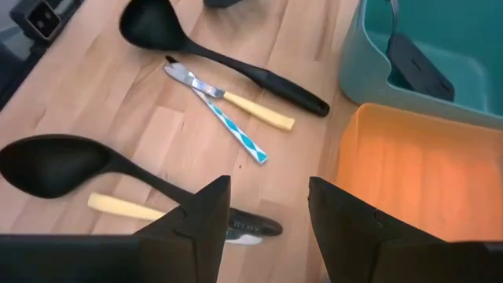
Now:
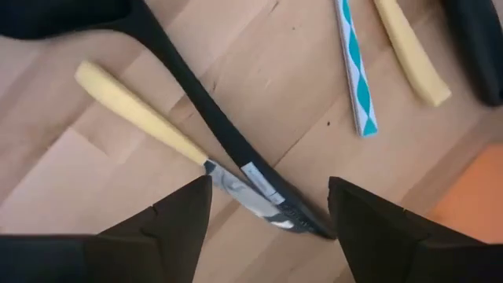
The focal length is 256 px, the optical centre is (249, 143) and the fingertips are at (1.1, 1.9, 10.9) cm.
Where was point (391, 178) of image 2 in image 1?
[296, 179]
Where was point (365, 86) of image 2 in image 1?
[246, 138]
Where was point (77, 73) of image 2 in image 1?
[88, 201]
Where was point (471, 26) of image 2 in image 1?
[280, 89]
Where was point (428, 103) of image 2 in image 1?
[287, 130]
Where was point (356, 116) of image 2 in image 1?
[251, 154]
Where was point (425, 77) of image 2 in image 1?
[277, 119]
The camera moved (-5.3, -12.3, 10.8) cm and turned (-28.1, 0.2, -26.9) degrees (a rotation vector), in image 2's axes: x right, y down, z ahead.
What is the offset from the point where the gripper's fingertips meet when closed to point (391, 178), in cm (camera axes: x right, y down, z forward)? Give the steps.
In image 1: (296, 179)
Lens distortion: small
With the camera's turn undone = (296, 179) rotated by (28.1, -0.2, 26.9) degrees = (305, 73)
Parallax in y = 73 - 178 = -105 px
Pixels from centre = 73 - 143 = -70 px
Depth = (focal length * move down - pixels from centre * move ahead) / parallax = (256 * (-12.3) - (-70) * 10.8) / (-105) = (-3148.8 - (-756)) / (-105) = -2392.8 / (-105) = 22.8 cm
Right of the camera ≈ 12.8 cm
Down from the camera ≈ 3.1 cm
From the fingertips = (right, down, depth) - fingertips = (12.8, 3.1, 22.8) - (1.1, 1.9, 10.9) = (11.7, 1.2, 11.9) cm
If I closed now, would that point be between the fingertips? no
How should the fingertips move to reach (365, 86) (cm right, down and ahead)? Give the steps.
In image 1: (246, 138)
Lens distortion: small
With the camera's turn undone = (246, 138) rotated by (28.1, -0.2, 26.9) degrees = (280, 4)
Parallax in x = 280 - 365 = -85 px
Pixels from centre = 280 - 249 = 31 px
Depth = (focal length * move right - pixels from centre * move ahead) / parallax = (256 * (-5.3) - 31 * 10.8) / (-85) = (-1356.8 - 334.8) / (-85) = -1691.6 / (-85) = 19.9 cm
Right of the camera = (x - centre x) * depth / focal length = (365 - 249) * 19.9 / 256 = 9.0 cm
Down from the camera = (y - centre y) * depth / focal length = (86 - 143) * 19.9 / 256 = -4.4 cm
From the fingertips = (right, down, depth) - fingertips = (9.0, -4.4, 19.9) - (1.1, 1.9, 10.9) = (7.9, -6.3, 9.0) cm
If I closed now, would that point be between the fingertips? no
